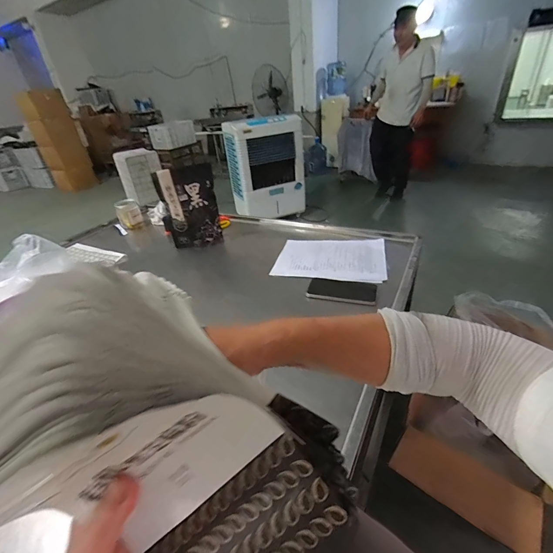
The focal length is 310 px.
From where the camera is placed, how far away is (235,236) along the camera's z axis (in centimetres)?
115.2

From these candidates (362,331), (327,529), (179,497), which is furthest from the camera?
(362,331)

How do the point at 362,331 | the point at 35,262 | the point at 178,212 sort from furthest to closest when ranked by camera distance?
1. the point at 178,212
2. the point at 35,262
3. the point at 362,331

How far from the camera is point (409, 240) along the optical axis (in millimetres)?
931

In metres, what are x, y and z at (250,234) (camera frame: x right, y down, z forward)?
(-0.100, -0.158, 1.159)

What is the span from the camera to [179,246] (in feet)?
3.426

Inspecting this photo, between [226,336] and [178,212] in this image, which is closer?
[226,336]

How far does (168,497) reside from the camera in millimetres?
201

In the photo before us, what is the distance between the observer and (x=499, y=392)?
0.829ft

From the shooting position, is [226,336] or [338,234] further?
[338,234]

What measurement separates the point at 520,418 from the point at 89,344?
0.285 meters

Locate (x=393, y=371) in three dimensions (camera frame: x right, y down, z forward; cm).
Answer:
(10.3, 8.4, 26.9)

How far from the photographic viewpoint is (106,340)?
13.4 centimetres

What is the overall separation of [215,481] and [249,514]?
0.029 meters

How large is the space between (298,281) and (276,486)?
0.646m

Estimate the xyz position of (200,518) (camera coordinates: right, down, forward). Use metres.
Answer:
(-0.050, 0.159, 0.200)

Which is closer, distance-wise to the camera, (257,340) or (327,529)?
(327,529)

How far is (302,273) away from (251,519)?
26.41 inches

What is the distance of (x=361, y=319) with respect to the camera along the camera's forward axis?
272 millimetres

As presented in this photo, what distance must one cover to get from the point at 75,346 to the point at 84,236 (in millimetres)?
1469

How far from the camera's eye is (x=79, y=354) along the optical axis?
0.380 ft

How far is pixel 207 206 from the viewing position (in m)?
1.046
